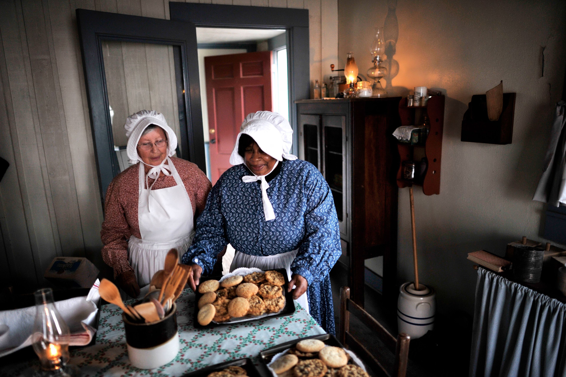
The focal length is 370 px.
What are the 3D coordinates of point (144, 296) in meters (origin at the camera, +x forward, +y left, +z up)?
(1.37, 0.51, -0.40)

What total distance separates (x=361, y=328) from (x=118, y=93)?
2592 millimetres

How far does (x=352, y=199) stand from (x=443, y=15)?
139cm

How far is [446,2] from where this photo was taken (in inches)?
94.8

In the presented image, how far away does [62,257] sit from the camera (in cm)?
271

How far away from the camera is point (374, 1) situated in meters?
3.03

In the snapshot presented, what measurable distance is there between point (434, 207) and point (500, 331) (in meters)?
0.99

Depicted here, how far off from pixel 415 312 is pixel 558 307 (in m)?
0.99

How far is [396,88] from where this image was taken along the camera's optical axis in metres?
2.94

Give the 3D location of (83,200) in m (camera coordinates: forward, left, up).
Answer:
(2.85, 1.54, -0.09)

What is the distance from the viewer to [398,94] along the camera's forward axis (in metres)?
2.92

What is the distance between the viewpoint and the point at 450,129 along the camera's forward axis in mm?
2480

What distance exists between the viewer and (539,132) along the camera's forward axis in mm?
1938

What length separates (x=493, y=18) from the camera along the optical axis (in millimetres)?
2125

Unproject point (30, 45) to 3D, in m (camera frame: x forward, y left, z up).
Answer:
(2.55, 1.75, 0.99)

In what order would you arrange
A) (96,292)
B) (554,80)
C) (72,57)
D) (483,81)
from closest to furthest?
(96,292) → (554,80) → (483,81) → (72,57)

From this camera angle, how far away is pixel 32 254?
2.75 metres

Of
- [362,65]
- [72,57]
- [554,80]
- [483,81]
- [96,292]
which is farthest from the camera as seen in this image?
[362,65]

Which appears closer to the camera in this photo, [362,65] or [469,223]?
[469,223]

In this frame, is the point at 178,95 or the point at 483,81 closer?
the point at 483,81

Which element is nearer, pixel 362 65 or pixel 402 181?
pixel 402 181

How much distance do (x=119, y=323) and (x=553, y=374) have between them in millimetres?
1867

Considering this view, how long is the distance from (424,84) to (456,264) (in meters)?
1.29
